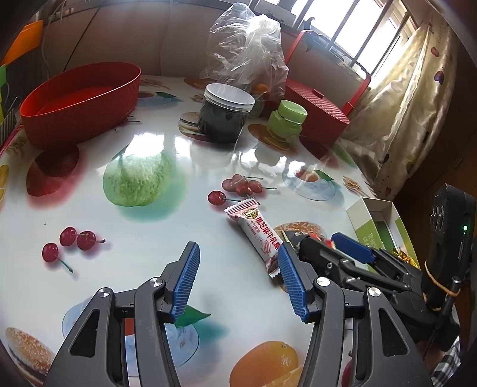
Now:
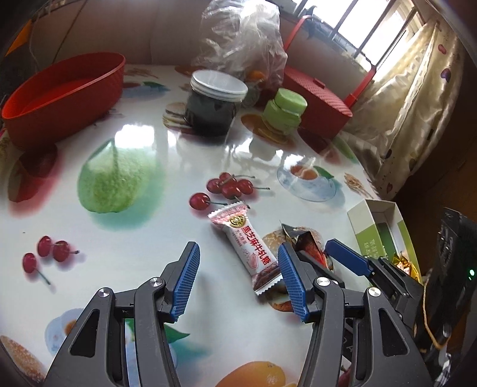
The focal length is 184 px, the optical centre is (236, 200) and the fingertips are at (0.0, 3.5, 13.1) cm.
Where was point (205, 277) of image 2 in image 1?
[223, 262]
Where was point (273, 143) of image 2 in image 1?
[277, 149]
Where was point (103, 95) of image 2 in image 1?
[122, 103]
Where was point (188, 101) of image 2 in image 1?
[201, 112]
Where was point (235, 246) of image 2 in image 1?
[249, 235]
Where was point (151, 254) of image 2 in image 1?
[173, 241]
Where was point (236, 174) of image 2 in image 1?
[247, 176]
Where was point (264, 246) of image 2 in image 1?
[275, 234]
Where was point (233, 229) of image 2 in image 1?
[247, 220]
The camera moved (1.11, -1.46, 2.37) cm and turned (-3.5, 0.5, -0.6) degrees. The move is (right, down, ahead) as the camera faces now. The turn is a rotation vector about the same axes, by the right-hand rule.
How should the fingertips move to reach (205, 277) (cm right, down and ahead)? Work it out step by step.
Match in image 1: (223, 262)
Lens distortion: too large to triangulate
Estimated depth ≈ 12.7 cm
Right of the camera ≈ -2.3 cm
Down from the camera ≈ 5.8 cm
Offset = (right, down, depth) - fingertips = (-2.3, 5.8, 12.7) - (0.0, 3.5, 13.1) = (-2.3, 2.3, -0.4) cm
Between the fingers? no
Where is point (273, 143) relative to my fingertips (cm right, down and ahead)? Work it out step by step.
Match in image 1: (277, 149)
Lens distortion: small
Without the rotation = (277, 149) rotated by (3.5, -0.5, 0.6) degrees = (277, 137)
Disparity in y = 137 - 143 = -6 px, too small to triangulate
Estimated depth ≈ 25.4 cm
Right of the camera ≈ 5.3 cm
Down from the camera ≈ -8.3 cm
Offset = (right, down, depth) - fingertips = (5.3, -8.3, 25.4) - (0.0, 3.5, 13.1) = (5.3, -11.8, 12.3) cm
Between the fingers? no
